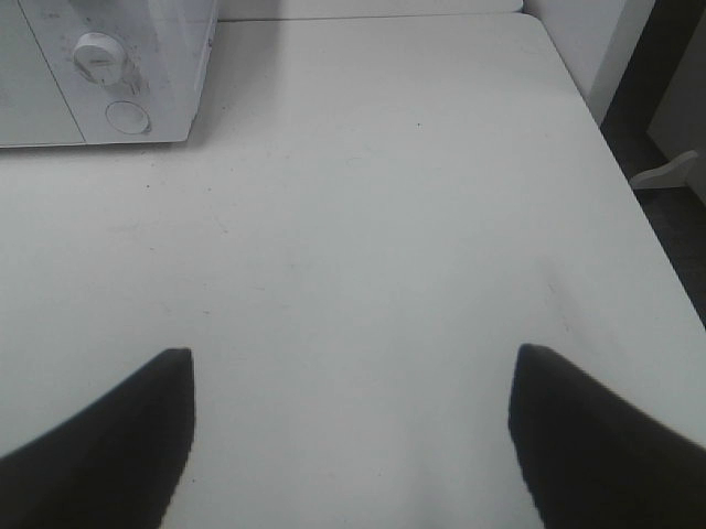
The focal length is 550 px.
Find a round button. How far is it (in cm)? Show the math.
Location: (126, 116)
Endpoints: (106, 117), (148, 117)
Apparent size = 148 - 106 = 42 px
Actual size ~ 3.6 cm
Distance from the camera = focal length * actual size / apparent size = 550 * 3.6 / 42 = 47.1 cm
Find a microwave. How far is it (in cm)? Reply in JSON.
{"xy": [106, 71], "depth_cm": 43.9}
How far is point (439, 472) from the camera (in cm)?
33.4
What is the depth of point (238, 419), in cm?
35.8
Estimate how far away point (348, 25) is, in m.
0.69
